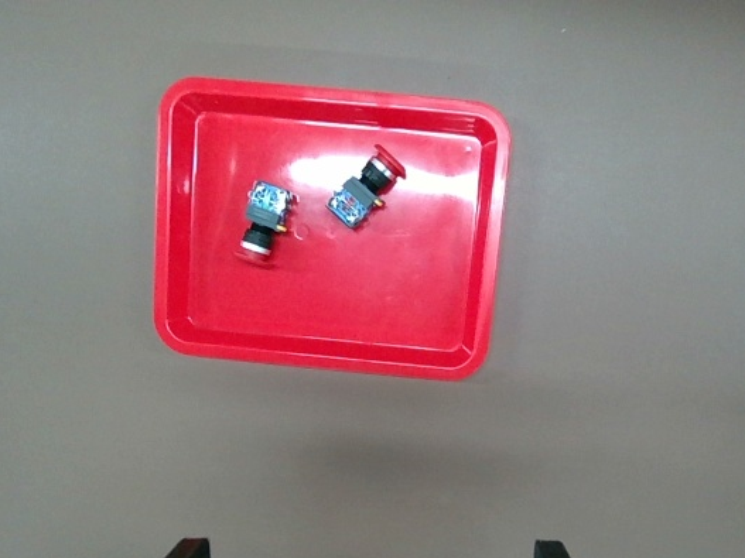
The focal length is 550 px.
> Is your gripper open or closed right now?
It is open.
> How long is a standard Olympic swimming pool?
A standard Olympic swimming pool is 50 metres long.
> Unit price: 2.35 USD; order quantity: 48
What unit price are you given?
2.35 USD
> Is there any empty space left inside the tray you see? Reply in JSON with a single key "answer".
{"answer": "yes"}
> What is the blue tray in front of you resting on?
The tray is red, not blue, and it rests on a plain grey-brown surface.
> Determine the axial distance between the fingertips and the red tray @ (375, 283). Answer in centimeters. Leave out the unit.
40.3
